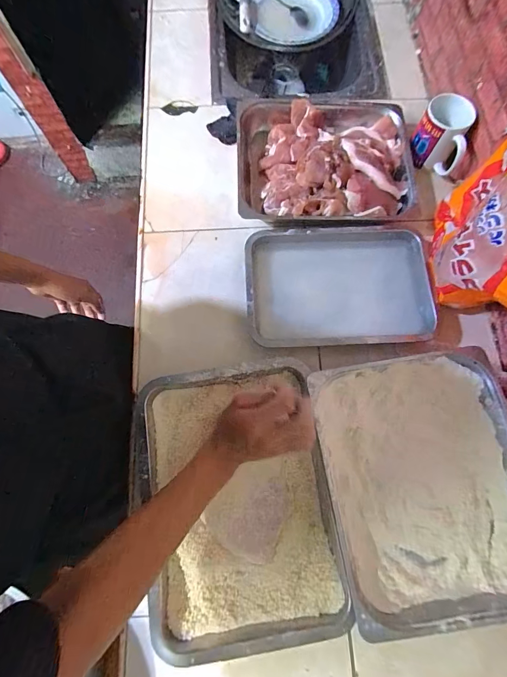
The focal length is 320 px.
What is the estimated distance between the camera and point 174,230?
60.8 centimetres

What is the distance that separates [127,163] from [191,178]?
3.664 feet

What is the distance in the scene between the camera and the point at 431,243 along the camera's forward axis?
58.4 cm

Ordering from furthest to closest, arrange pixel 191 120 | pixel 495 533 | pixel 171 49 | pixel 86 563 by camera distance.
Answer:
pixel 171 49, pixel 191 120, pixel 495 533, pixel 86 563

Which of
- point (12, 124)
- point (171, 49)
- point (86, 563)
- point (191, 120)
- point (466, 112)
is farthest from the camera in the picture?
point (12, 124)

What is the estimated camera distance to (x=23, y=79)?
1150mm

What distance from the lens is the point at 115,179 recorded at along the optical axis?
1.622 metres

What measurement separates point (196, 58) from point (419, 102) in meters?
0.501

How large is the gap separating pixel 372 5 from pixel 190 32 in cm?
44.9

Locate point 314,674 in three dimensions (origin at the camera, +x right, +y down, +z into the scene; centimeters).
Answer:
(7.9, 43.5, 41.9)

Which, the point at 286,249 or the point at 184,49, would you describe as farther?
the point at 184,49

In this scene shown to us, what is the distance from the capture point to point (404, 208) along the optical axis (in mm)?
597

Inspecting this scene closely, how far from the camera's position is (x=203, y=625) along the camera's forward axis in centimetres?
41.8

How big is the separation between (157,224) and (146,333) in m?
0.209

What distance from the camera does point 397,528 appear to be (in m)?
0.432

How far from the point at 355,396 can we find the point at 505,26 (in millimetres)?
631

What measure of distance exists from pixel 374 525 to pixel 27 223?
195.4 cm

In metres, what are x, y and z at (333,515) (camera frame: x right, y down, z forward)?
(0.105, 0.231, 0.423)

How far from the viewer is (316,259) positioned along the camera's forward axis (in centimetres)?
56.7

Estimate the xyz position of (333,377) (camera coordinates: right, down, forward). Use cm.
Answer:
(11.4, 5.6, 46.4)

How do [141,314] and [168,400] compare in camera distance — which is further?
[141,314]

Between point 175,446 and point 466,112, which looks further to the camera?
point 466,112

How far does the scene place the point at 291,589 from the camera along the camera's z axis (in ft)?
1.416
